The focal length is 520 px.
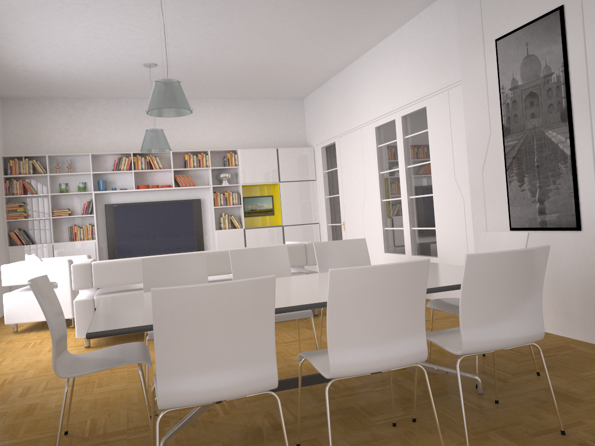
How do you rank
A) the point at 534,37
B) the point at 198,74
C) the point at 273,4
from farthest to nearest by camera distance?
the point at 198,74 → the point at 273,4 → the point at 534,37

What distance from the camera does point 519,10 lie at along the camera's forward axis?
4487 millimetres

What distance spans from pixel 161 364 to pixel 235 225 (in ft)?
25.1

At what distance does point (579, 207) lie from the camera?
403 cm

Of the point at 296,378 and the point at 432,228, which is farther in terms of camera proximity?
the point at 432,228

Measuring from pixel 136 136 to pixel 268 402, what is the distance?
7.13m

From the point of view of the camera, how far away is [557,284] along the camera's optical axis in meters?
4.29

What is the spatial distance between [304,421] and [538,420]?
1.24 m

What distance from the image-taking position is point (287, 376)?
12.2 feet

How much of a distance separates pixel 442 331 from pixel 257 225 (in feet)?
23.8

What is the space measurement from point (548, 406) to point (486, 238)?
1.31 meters

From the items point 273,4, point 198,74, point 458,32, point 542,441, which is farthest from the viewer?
point 198,74

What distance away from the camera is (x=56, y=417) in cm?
325

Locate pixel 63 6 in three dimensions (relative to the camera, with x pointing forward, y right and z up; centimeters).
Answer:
(532, -242, 213)

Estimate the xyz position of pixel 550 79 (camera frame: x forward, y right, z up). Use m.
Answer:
(4.19, 2.06, 1.08)

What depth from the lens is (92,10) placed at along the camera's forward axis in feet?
18.0

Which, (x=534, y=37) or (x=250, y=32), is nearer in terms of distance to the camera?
(x=534, y=37)

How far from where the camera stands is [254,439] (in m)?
2.70

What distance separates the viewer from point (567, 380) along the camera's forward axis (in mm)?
3227

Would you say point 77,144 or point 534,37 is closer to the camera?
point 534,37

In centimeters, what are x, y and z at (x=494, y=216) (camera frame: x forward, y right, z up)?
(496, 190, -5)

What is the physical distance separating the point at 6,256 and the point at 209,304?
24.9 ft

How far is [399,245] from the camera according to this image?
7.16 meters
